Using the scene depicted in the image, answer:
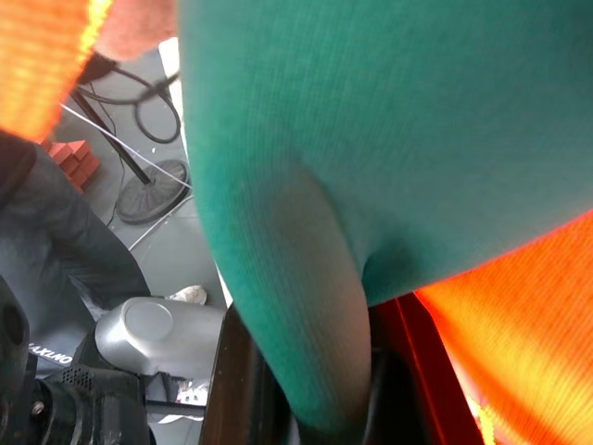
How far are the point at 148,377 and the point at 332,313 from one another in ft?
1.287

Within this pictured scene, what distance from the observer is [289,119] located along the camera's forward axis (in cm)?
5.3

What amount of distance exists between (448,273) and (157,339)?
0.356m

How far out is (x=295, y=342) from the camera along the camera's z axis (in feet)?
0.178

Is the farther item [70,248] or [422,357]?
[70,248]

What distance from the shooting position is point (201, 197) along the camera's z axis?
0.187ft

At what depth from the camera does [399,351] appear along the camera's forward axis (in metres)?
0.061

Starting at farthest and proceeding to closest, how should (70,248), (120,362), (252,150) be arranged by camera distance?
(70,248) → (120,362) → (252,150)

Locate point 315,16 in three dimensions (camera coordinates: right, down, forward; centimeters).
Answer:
(0.3, -2.9, 5.1)

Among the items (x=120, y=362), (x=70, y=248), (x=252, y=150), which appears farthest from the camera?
(x=70, y=248)

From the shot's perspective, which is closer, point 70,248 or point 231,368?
point 231,368

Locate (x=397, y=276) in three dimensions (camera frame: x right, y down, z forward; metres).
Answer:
(0.019, 0.010, 0.066)

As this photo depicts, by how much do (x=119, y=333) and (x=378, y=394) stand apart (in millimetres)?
361

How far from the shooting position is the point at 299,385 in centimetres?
5.6

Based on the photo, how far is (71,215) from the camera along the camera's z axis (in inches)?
28.08

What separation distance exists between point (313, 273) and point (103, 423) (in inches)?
12.13

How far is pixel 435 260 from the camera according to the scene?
0.066 metres

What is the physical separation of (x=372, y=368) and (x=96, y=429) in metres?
0.295

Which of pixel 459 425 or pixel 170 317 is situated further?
pixel 170 317

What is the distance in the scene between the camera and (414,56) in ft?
0.177

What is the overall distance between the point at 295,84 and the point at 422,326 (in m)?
0.046

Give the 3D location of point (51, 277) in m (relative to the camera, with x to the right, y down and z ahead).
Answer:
(-0.428, 0.099, 0.644)

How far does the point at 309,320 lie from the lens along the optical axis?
0.176 feet
